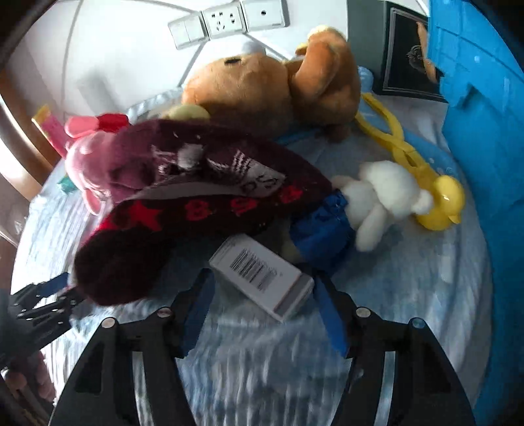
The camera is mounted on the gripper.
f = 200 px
Input: Is the barcode down or up from the brown bear as it appears in the image?
Output: Down.
Input: Against the maroon knit hat, is the barcode down or up in the picture?
Output: Down.
Input: With the white plush as the fixed target, is the barcode moved down or up in the image?
Output: Up.
Input: Horizontal position check: is the maroon knit hat right or left of the white plush in the image?
Output: Left.
Input: Is the barcode broader than 30 millimeters?
Output: No.
Input: in the image, relative to the white plush, is the brown bear left or right?
Output: Left.
